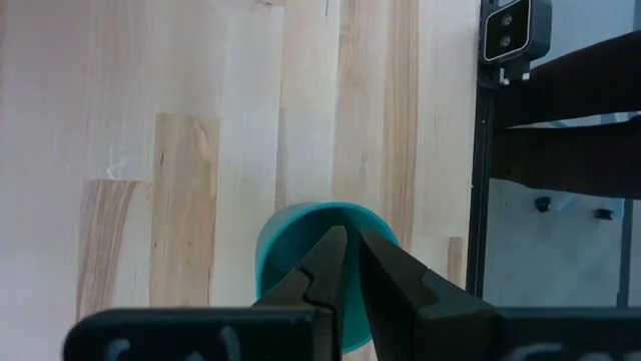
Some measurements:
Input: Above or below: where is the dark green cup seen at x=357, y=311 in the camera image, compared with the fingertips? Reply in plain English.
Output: In the camera image, the dark green cup seen at x=357, y=311 is below the fingertips.
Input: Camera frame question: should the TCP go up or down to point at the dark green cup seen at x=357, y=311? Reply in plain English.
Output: In the camera picture, the jaws need to travel toward the dark green cup seen at x=357, y=311 by going down.
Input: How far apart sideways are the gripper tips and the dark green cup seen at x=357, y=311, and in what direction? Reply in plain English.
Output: The off-center distance of the dark green cup seen at x=357, y=311 from the gripper centerline is 0.3 inches right.
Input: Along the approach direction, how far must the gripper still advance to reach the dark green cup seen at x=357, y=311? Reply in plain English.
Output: Along where the gripper points, the separation between its tips and the dark green cup seen at x=357, y=311 is 2.0 inches.
